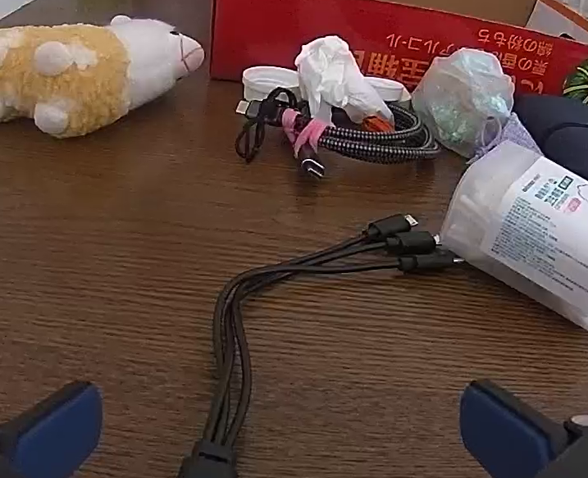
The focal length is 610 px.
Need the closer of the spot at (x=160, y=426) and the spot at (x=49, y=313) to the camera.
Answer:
spot at (x=160, y=426)
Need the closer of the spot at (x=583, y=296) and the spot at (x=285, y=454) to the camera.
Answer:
spot at (x=285, y=454)
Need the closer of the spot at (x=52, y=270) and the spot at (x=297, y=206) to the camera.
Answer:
spot at (x=52, y=270)
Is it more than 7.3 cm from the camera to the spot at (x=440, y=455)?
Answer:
yes
